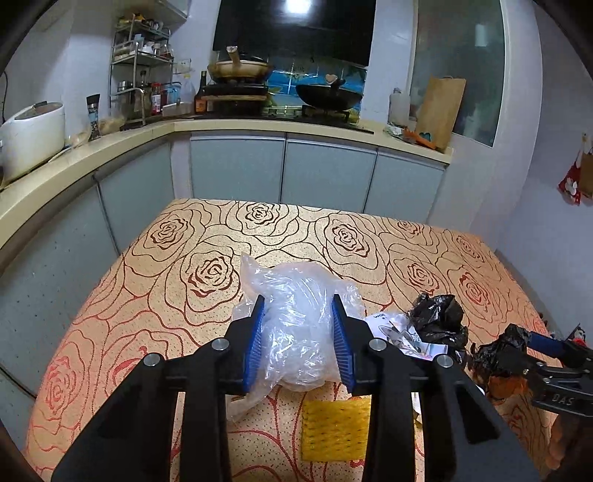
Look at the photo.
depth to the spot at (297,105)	114.5 cm.
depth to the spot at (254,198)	88.0 cm.
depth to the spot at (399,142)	78.8 cm.
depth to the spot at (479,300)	23.7 cm.
